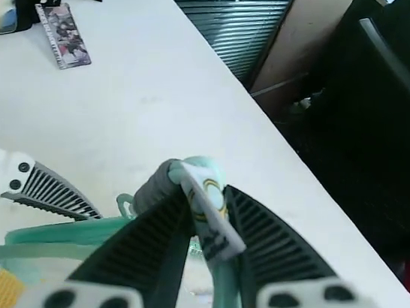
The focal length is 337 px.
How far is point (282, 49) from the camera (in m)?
1.07
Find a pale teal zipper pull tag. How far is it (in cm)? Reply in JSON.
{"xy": [205, 204], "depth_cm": 11.2}
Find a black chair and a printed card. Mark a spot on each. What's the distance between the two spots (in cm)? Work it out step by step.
Black chair: at (400, 107), depth ≈ 55.8 cm
Printed card: at (64, 35), depth ≈ 50.1 cm
Offset in the image plane ≈ 53.5 cm
Depth offset = 55.8 − 50.1 = 5.7 cm
Distance = √(offset in the image plane² + depth offset²) = √(53.5² + 5.7²) = 53.8 cm
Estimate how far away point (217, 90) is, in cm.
59.6
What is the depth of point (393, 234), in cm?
72.2
